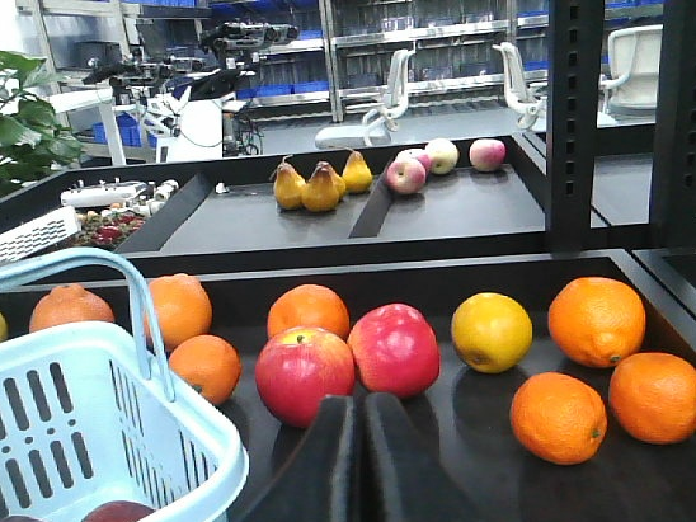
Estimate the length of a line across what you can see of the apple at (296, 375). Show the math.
Actual span ≈ 9.6 cm
Edge pixels: (262, 402), (343, 340)
Apparent span = sqrt((343 - 262)^2 + (402 - 340)^2) = 102 px
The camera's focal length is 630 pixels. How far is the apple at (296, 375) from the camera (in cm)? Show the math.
Distance = focal length * actual span / apparent span = 630 * 9.6 / 102 = 59.3 cm
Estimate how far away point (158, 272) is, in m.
0.937
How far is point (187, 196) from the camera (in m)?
1.429
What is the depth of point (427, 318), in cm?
82.0
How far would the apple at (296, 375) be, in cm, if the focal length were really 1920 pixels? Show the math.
Distance = focal length * actual span / apparent span = 1920 * 9.6 / 102 = 180.7 cm
